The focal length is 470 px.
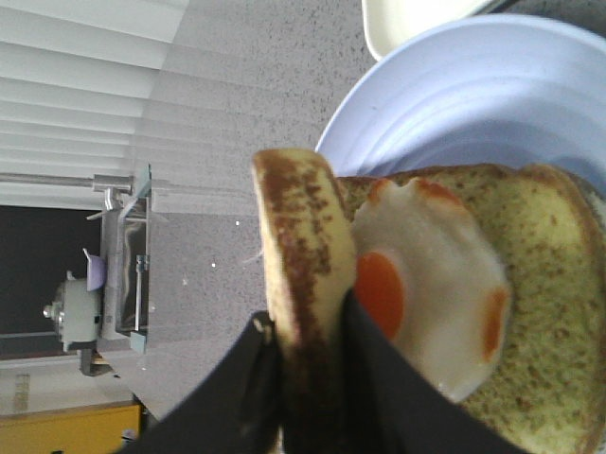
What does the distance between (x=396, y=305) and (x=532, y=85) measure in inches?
3.54

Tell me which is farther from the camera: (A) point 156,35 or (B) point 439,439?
(A) point 156,35

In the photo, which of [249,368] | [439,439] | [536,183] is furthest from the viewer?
[536,183]

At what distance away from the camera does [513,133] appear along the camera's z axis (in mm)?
177

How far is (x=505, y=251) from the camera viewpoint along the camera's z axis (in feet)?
0.478

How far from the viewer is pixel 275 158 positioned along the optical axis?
0.368 ft

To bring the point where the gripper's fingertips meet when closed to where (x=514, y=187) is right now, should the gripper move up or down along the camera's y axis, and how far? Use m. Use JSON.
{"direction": "up", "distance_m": 0.041}

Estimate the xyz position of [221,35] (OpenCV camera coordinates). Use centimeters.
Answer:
(-9.2, -20.9, 54.3)

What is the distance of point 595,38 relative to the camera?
0.394ft

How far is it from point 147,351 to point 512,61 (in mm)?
830

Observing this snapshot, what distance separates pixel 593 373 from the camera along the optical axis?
0.124 meters

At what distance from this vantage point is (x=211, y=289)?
0.518m

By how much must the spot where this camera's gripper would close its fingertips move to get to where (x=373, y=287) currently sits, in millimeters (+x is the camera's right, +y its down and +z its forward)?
(27, -3, 73)

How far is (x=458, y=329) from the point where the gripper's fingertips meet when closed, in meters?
0.060

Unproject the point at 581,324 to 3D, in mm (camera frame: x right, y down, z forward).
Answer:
(76, 29, 127)

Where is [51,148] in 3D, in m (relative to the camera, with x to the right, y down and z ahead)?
(-0.641, -0.176, 1.212)

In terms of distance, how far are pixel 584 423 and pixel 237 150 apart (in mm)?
392

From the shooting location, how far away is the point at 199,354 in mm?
543

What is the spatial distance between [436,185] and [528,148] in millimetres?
37

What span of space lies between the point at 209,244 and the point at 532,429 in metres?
0.435

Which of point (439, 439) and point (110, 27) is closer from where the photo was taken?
point (439, 439)

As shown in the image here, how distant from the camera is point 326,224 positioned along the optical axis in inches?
4.02

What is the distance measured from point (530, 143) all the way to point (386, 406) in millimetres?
134

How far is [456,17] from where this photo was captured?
206 millimetres

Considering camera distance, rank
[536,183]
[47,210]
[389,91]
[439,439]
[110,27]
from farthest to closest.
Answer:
[47,210] > [110,27] > [389,91] > [536,183] > [439,439]

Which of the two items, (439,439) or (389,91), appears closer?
(439,439)

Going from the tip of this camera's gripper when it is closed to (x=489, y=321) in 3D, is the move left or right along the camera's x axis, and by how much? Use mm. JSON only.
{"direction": "right", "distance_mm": 55}
